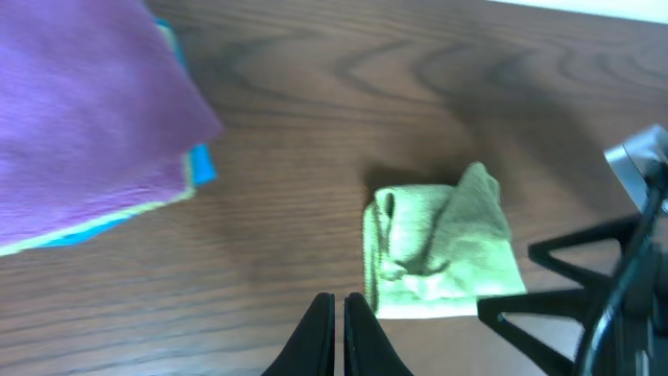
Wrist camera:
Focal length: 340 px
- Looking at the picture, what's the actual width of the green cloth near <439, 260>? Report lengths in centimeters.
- I'd say 12.9 centimeters.
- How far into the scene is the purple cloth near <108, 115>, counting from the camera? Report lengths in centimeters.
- It's roughly 15.7 centimeters from the lens.
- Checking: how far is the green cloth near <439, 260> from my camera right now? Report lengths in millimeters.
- The depth is 274 millimeters.
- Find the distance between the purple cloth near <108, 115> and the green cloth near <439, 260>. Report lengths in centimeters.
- My estimate is 24.2 centimeters.
